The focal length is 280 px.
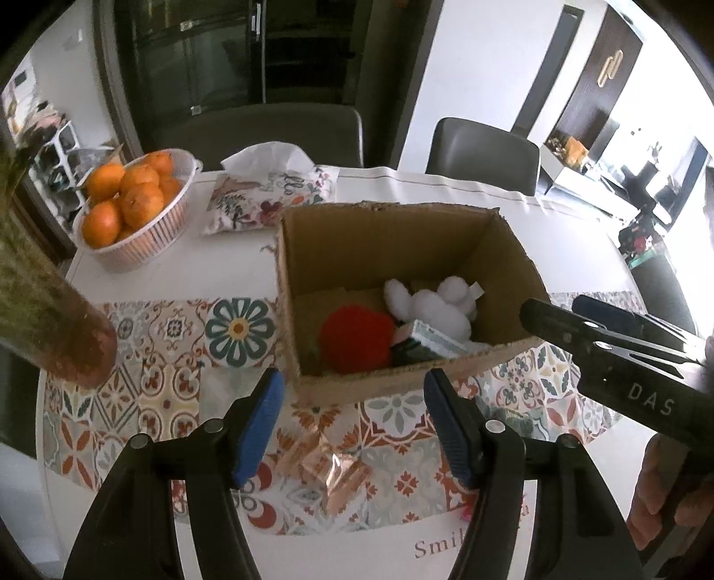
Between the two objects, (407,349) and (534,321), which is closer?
(534,321)

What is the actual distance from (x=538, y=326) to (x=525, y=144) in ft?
2.362

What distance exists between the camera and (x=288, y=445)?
26.2 centimetres

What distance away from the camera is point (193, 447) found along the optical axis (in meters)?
0.064

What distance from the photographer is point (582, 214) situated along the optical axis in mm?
609

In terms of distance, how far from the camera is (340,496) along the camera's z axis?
0.714 ft

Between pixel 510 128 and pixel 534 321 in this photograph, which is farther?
pixel 510 128

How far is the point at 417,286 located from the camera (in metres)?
0.356

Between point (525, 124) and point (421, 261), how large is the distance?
10.109 ft

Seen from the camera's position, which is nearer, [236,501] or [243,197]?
[236,501]

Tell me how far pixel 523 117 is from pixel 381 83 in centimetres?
211.7

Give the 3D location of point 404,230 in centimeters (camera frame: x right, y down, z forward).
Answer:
(5.1, -7.3, 26.5)

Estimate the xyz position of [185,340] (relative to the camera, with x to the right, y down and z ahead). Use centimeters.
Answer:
(-21.2, 4.7, 29.9)

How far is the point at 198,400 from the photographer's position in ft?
0.880

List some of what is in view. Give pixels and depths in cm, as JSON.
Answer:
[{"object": "white plush toy", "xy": [433, 304], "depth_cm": 29.3}, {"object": "cardboard box", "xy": [402, 241], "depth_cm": 27.9}, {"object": "red pompom", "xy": [357, 335], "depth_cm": 25.7}, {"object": "floral tissue pouch", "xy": [272, 196], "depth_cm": 35.6}, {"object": "small tissue pack", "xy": [435, 344], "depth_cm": 24.8}, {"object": "crumpled copper-coloured wrapper", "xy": [333, 469], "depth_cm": 22.9}]

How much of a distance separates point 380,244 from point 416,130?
4.102 feet

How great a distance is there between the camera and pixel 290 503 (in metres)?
0.230

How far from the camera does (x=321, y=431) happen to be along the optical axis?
27.4cm
